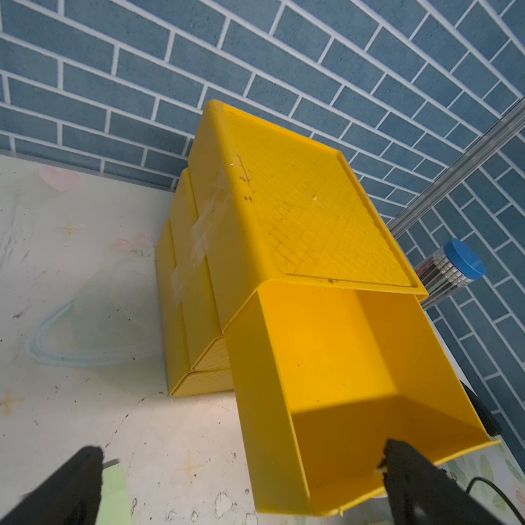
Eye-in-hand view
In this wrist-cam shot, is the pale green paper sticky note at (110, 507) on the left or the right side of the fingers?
left
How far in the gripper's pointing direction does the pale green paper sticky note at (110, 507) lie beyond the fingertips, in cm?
8.9
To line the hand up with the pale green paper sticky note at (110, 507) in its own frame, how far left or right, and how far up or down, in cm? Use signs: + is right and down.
[-12.0, 20.3]
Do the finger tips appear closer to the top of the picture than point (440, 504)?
yes
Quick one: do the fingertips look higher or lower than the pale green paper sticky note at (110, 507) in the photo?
higher
